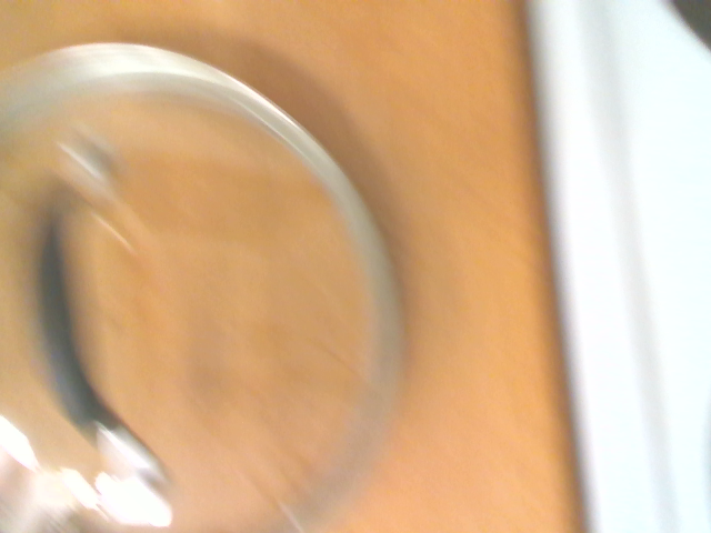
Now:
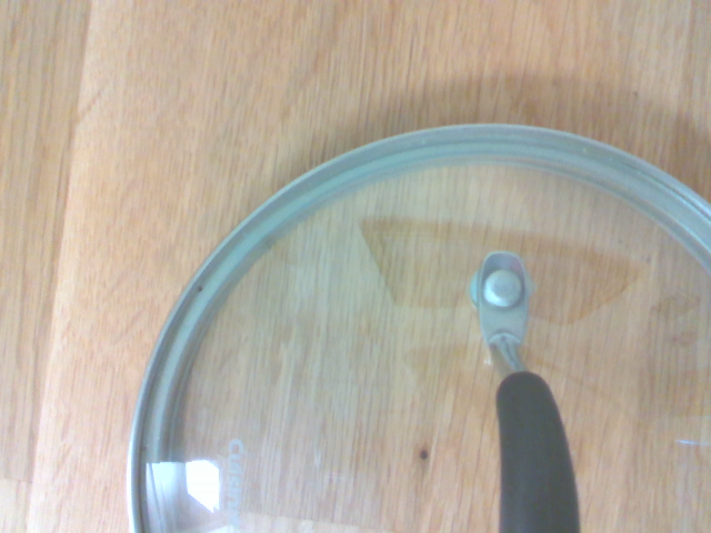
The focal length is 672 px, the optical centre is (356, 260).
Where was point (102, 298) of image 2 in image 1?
out of view
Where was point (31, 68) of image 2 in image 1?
out of view
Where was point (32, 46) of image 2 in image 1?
out of view
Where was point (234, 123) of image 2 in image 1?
out of view
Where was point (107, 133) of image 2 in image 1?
out of view
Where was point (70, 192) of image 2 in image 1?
out of view
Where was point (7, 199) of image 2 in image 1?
out of view
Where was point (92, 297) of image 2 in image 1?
out of view
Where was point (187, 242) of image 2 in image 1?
out of view
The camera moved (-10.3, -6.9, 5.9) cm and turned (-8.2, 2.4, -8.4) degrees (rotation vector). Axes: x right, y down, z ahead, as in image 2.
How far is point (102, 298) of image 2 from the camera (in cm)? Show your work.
Same point in image 1: out of view, so can't triangulate
Depth ≈ 17.9 cm
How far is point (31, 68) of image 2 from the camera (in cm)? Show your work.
Same point in image 1: out of view, so can't triangulate
Depth ≈ 17.7 cm
